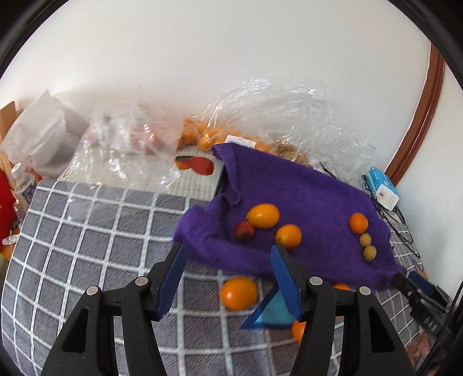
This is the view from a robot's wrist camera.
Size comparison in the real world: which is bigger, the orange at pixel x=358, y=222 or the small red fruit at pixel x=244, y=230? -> orange
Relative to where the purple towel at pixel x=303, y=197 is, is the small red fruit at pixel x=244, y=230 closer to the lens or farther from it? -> closer
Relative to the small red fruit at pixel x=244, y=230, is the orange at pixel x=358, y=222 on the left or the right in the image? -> right
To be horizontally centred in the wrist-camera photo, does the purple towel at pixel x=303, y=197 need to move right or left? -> left
